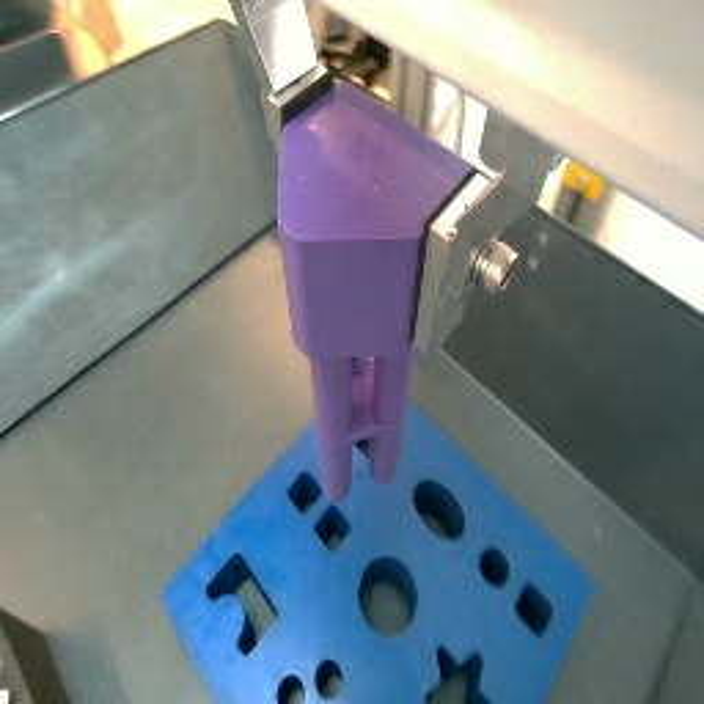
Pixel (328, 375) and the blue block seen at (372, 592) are 24.9 centimetres apart.
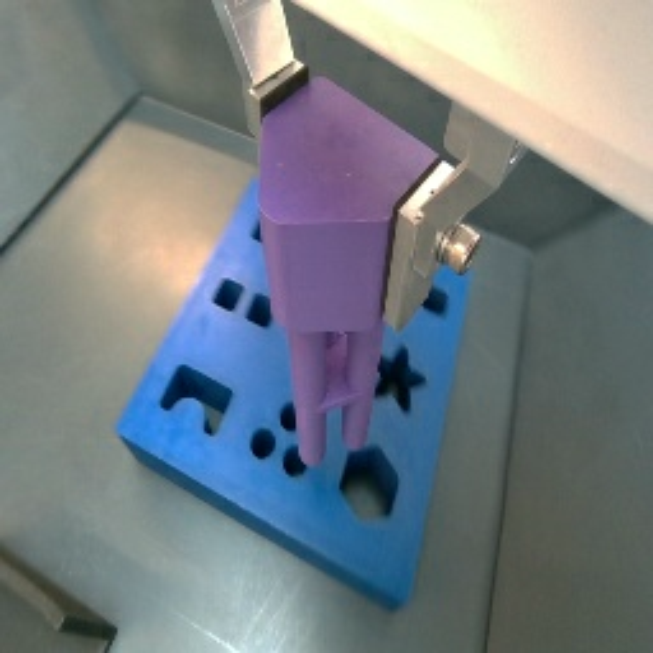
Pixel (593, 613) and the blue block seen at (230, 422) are 25.5 centimetres apart.
